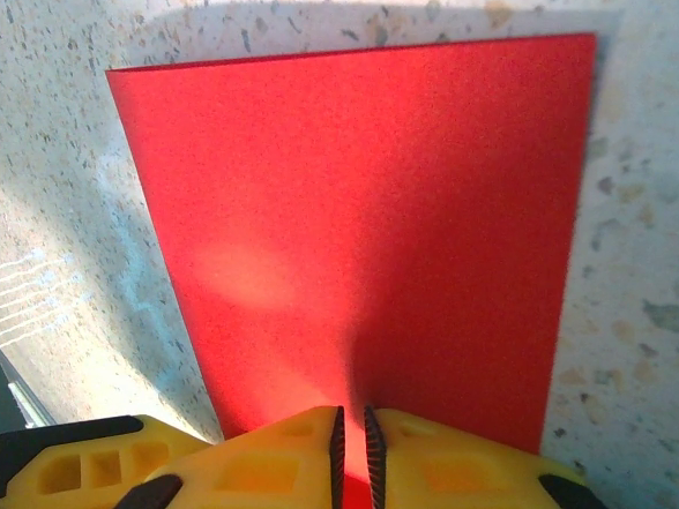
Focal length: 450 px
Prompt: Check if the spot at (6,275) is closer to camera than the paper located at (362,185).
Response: No

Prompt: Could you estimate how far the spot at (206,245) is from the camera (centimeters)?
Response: 10.9 centimeters

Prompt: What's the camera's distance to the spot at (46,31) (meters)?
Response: 0.132 meters

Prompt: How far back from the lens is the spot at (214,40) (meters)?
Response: 0.083 meters

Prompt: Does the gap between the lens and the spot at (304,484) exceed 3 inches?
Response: No

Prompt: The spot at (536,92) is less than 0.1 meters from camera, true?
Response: Yes

